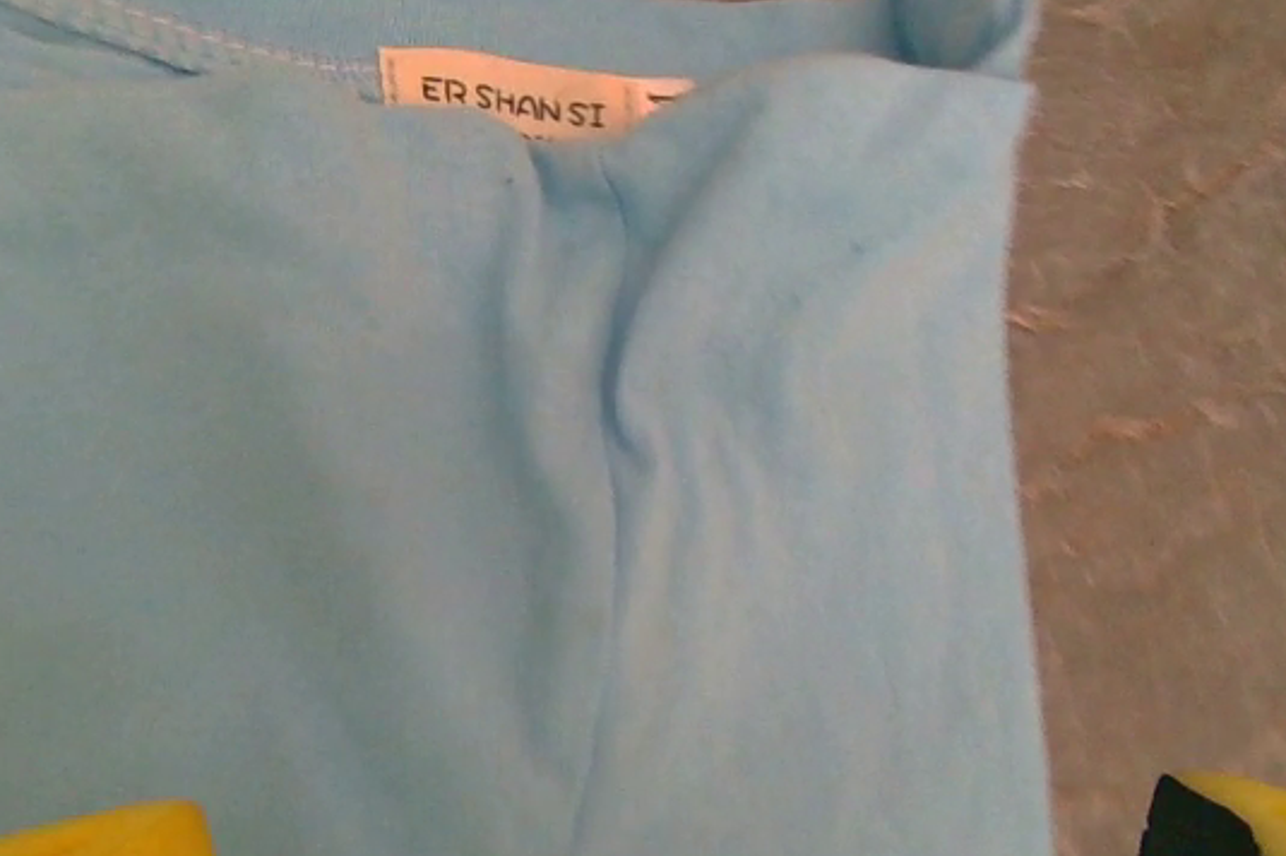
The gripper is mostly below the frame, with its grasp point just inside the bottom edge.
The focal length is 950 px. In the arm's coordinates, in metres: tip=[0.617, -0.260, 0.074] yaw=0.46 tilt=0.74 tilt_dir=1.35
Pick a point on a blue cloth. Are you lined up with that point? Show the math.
Blue cloth: at (489, 510)
Going straight down, the gripper lands at: (507, 744)
Gap right in the image ≈ -0.003 m
Gap up in the image ≈ 0.034 m
Image right, in the arm's axes = (cos(yaw), sin(yaw)) = (cos(0.46), sin(0.46)) = (0.896, 0.444)
Image up, in the arm's axes = (-sin(yaw), cos(yaw)) = (-0.444, 0.896)
Move = gap right * image right + gap up * image up = -0.003 * (0.896, 0.444) + 0.034 * (-0.444, 0.896) = (-0.018, 0.029) m
Goal = tip + move = (0.617, -0.260) + (-0.018, 0.029) = (0.599, -0.231) m
Length of the move = sqrt((-0.018)^2 + 0.029^2) = 0.034 m
Lined up (within 0.02 m)? 0.034 >= 0.02, so no
